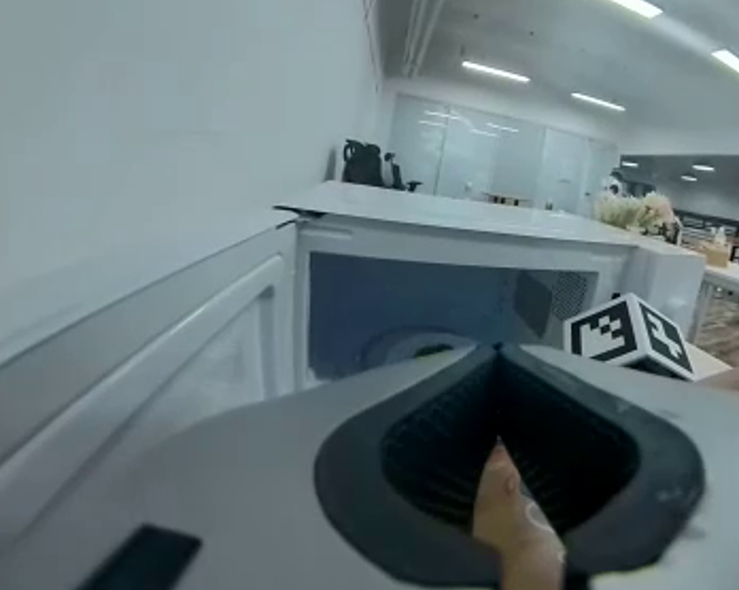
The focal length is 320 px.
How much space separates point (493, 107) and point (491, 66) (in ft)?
2.235

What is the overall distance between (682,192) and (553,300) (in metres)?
6.640

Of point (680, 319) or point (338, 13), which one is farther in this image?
point (338, 13)

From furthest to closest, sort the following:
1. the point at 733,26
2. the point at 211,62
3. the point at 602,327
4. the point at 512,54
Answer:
the point at 512,54 > the point at 733,26 > the point at 211,62 > the point at 602,327

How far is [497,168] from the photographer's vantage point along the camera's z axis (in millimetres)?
4532

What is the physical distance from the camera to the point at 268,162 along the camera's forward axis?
3.456 ft

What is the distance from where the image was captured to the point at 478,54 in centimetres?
399.6

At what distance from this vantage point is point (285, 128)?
3.677ft

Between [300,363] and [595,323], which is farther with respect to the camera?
[300,363]

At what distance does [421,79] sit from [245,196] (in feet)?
15.552

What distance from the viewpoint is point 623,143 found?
379.7 centimetres

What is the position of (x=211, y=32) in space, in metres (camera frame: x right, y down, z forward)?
(-0.355, -0.466, 0.506)

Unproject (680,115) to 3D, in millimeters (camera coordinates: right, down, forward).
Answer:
(5646, -3075, 3389)

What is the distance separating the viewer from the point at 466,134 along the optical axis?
448.8cm

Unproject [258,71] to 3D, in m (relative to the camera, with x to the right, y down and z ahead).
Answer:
(-0.345, -0.566, 0.759)

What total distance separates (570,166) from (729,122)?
314.1 centimetres

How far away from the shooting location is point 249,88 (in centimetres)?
75.5

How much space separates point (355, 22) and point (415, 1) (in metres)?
1.258

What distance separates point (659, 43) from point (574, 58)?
5.246ft

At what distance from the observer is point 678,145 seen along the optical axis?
3226 millimetres

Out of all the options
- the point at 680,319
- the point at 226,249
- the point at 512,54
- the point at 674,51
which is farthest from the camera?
the point at 512,54

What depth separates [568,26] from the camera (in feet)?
9.081

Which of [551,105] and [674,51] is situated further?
[551,105]
